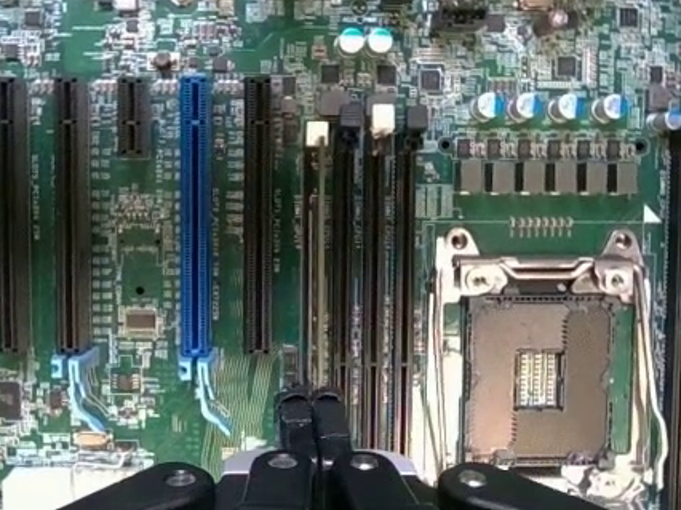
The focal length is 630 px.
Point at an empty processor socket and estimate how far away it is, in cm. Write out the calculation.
Position in the image: (545, 371)
Edge pixels: (537, 466), (540, 298)
Apparent size = √((540 - 537)² + (466 - 298)²) = 168 px
Physical size ≈ 5.7 cm
Distance from the camera = focal length × physical size / apparent size = 630 × 5.7 / 168 = 21.4 cm
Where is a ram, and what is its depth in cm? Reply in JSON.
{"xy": [317, 243], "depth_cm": 20.9}
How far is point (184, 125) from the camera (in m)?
0.200
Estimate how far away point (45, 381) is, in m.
0.214
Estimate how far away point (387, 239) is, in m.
0.210
